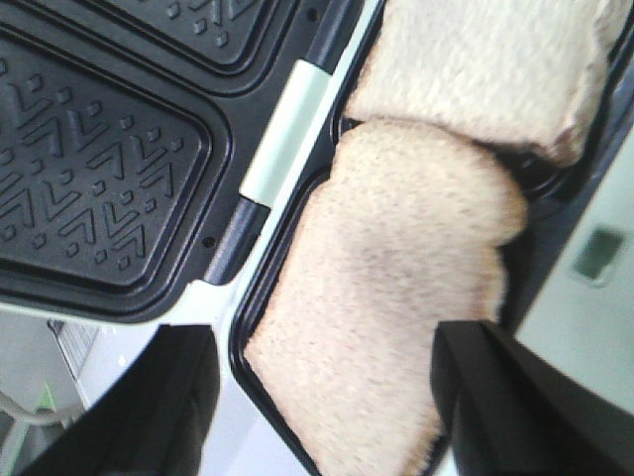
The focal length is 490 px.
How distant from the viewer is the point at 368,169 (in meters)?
0.196

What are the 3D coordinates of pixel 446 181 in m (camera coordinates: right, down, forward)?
(0.047, -0.016, 0.174)

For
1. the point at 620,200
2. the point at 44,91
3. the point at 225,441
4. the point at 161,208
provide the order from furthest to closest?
the point at 225,441, the point at 161,208, the point at 44,91, the point at 620,200

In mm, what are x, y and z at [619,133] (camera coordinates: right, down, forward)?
(97, -30, 156)

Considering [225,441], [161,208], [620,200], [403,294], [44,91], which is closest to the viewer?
[620,200]

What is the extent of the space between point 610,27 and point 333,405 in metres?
0.163

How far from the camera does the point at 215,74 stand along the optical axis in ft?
0.775

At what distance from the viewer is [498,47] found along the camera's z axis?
0.170m

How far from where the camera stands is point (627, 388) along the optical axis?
13.9 cm

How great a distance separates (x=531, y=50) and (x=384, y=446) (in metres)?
0.145

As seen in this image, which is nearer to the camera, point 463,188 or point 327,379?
point 463,188

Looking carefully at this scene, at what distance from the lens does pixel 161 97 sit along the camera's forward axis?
0.756 ft

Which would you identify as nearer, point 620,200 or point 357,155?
point 620,200

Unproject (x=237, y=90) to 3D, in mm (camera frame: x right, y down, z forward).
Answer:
(-38, -67, 243)

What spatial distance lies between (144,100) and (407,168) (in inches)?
5.03

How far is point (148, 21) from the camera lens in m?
0.214

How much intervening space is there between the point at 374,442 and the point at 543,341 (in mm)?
69

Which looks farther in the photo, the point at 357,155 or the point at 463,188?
the point at 357,155

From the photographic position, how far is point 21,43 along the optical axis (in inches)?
7.75

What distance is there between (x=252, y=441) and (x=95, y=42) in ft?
0.806

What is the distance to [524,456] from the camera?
7.5 centimetres

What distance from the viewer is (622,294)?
146 millimetres

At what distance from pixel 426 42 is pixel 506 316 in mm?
108
